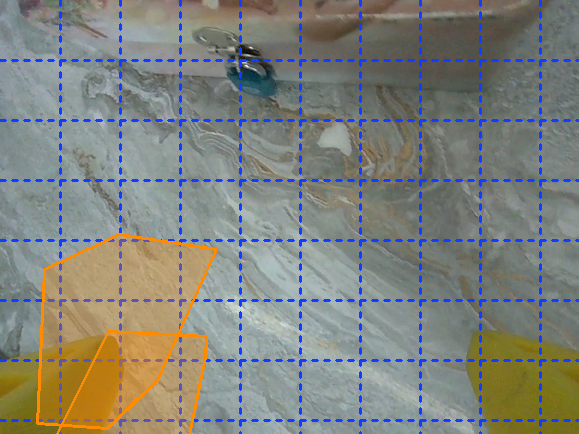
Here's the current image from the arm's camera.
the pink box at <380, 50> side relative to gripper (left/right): right
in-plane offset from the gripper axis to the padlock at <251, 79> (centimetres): 2.1 to the left / 5.9 up
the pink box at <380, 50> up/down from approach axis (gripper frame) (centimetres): 7.3 up
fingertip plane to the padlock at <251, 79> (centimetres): 12.9
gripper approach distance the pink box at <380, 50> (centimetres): 9.0
